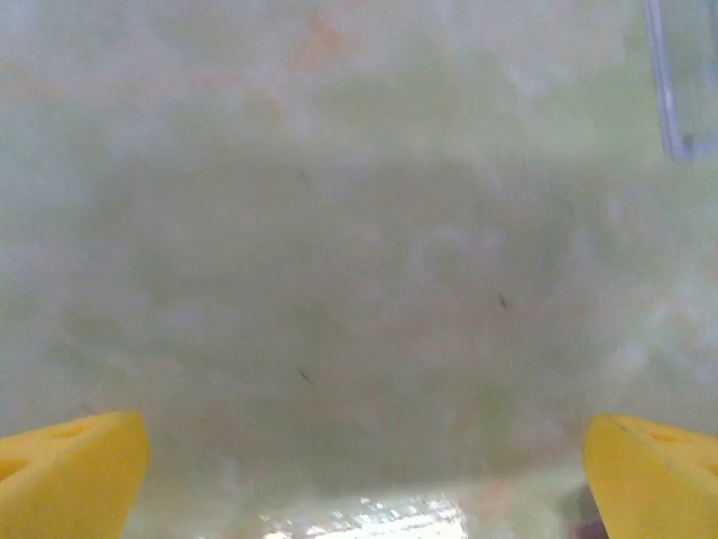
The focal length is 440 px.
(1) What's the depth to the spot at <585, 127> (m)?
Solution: about 0.115m
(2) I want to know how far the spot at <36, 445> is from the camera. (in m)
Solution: about 0.073m
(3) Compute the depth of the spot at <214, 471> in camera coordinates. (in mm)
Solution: about 104mm
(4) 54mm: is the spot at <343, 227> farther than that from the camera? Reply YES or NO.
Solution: YES
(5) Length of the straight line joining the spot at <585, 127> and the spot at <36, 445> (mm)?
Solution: about 138mm
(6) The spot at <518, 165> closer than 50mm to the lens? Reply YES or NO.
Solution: NO
